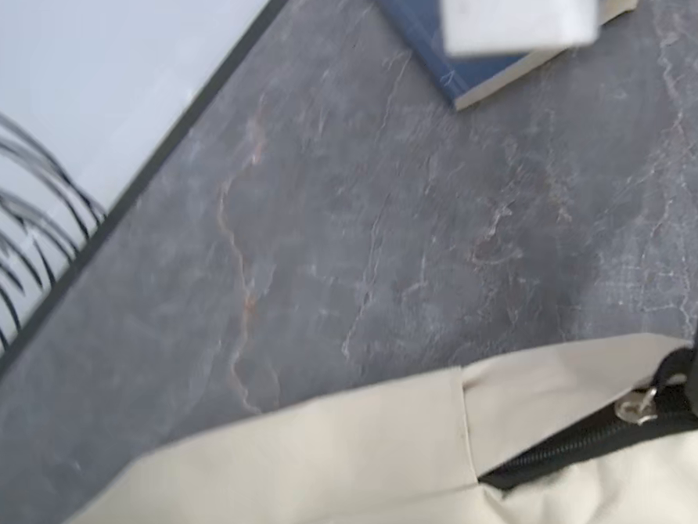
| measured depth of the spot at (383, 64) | 361 mm |
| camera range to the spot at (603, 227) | 253 mm |
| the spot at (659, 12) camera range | 304 mm |
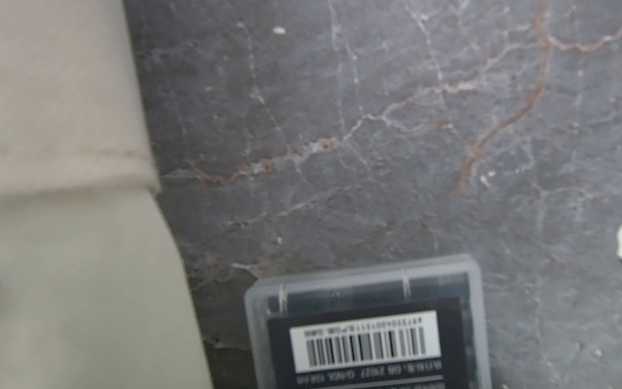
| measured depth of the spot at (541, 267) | 82 mm |
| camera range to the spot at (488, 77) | 83 mm |
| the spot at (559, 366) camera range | 81 mm |
